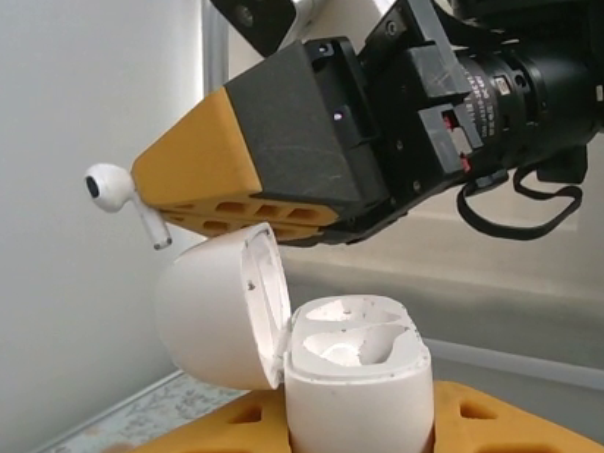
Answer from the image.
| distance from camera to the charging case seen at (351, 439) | 7.0 centimeters |
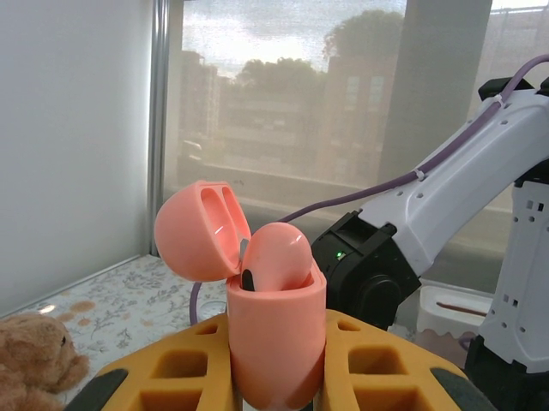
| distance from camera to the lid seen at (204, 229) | 6.8 centimeters |
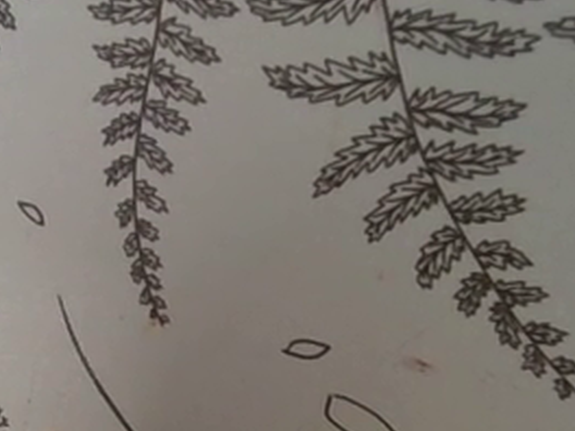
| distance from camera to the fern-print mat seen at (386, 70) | 7.6 centimeters |
